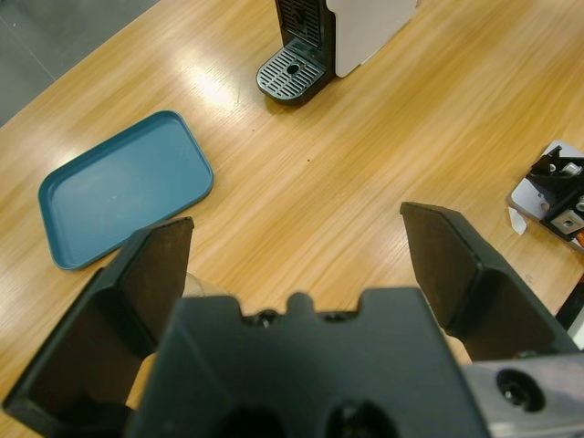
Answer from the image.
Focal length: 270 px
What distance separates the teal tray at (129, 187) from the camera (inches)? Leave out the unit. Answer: 15.3
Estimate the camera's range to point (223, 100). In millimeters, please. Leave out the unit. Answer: 419
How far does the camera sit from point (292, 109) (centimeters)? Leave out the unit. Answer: 39.8
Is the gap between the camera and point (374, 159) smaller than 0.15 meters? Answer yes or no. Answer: No.
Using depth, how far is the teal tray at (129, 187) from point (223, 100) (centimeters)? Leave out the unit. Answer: 19.1
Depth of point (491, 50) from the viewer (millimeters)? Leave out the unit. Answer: 389
